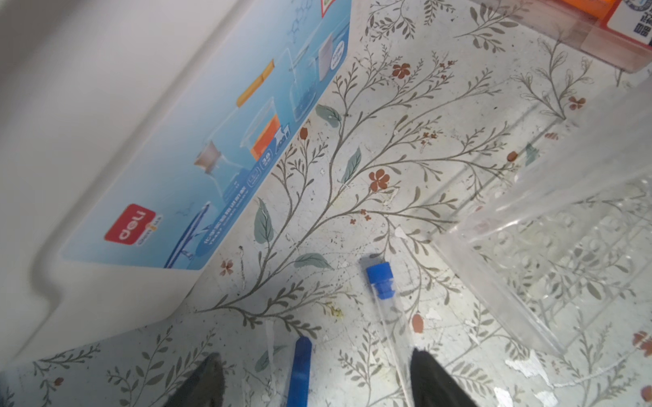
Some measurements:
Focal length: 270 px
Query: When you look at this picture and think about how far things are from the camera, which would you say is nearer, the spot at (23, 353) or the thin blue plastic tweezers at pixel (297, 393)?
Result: The spot at (23, 353) is nearer the lens.
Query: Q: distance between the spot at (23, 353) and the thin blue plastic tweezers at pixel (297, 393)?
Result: Estimated: 0.126 m.
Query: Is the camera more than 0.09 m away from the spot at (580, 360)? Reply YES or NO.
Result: YES.
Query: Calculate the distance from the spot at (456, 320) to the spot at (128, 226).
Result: About 0.183 m.
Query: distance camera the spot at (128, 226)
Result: The spot at (128, 226) sits about 0.100 m away.
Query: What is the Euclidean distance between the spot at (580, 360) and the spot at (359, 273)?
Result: Roughly 0.136 m.
